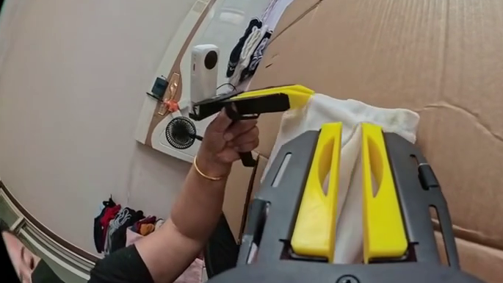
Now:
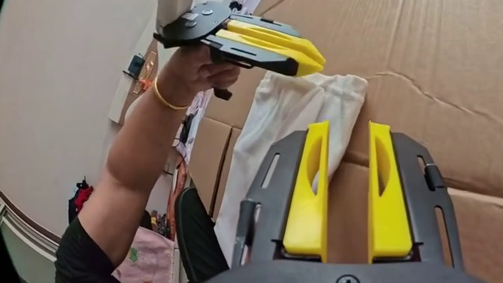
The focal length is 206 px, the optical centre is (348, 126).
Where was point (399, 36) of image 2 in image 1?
[451, 55]
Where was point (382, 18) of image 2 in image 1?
[425, 31]
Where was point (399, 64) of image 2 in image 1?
[455, 92]
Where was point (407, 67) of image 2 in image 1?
[468, 97]
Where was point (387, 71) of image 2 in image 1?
[441, 102]
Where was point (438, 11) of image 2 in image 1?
[494, 22]
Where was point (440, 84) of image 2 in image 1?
out of view
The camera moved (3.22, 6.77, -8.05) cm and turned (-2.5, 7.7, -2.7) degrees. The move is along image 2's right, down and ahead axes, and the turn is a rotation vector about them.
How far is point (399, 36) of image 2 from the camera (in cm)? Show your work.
Same point in image 1: (451, 55)
Lens distortion: too large to triangulate
Depth by eye ≈ 44.2 cm
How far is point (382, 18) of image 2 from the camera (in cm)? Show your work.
Same point in image 1: (425, 31)
Lens distortion: too large to triangulate
Depth by eye ≈ 50.4 cm
